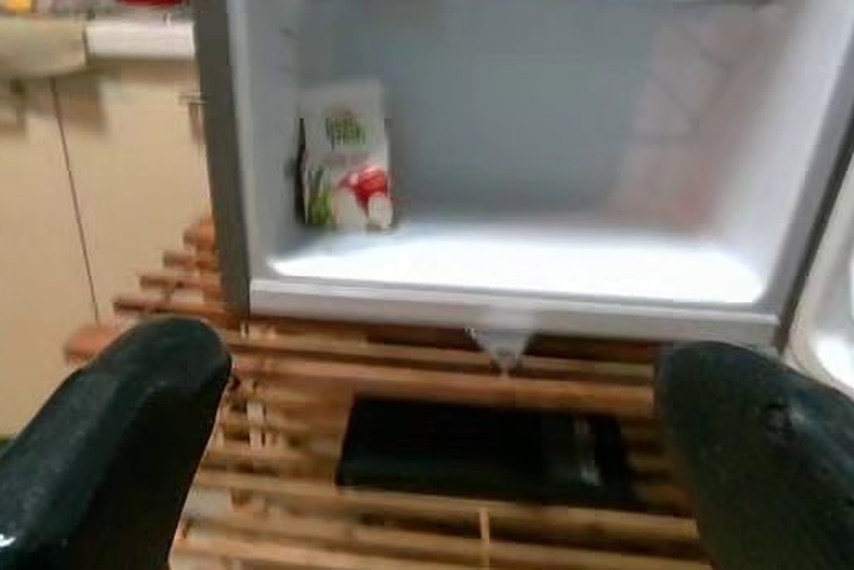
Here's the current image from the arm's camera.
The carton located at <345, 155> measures 74 mm across.
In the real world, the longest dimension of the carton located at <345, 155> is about 118 mm.
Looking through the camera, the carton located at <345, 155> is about 527 mm away.
